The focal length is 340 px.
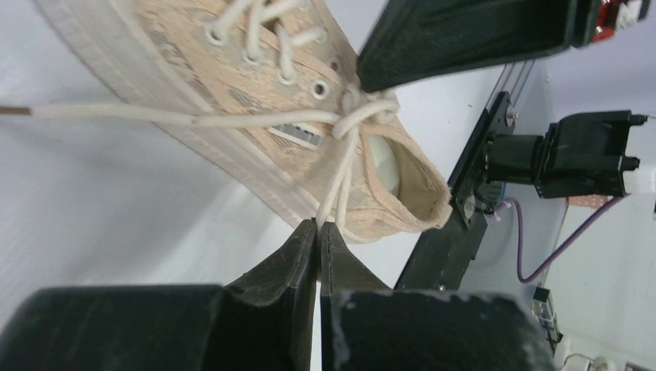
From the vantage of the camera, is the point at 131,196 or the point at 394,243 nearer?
the point at 131,196

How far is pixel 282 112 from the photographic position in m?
0.143

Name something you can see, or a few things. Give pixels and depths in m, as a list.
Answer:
- sneaker (232,93): 0.137 m
- knot (357,108): 0.152 m

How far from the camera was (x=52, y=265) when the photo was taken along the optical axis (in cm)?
14.1

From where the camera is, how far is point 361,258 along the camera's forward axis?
0.290 metres

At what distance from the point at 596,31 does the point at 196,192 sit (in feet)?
0.619

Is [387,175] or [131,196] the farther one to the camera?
[387,175]

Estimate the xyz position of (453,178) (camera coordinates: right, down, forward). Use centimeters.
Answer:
(14.3, -1.4, 39.5)

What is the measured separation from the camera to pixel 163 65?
12.5cm

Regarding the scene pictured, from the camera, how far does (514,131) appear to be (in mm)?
524

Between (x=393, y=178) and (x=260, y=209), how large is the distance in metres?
0.085

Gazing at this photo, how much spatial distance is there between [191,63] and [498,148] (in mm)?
384

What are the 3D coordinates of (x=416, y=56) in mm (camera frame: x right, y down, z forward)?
(34, -55, 136)

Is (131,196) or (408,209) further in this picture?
(408,209)

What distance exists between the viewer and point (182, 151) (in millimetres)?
173

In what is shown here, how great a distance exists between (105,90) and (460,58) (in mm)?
154

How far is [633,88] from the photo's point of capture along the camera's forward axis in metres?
0.571

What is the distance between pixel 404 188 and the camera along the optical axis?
0.193 m
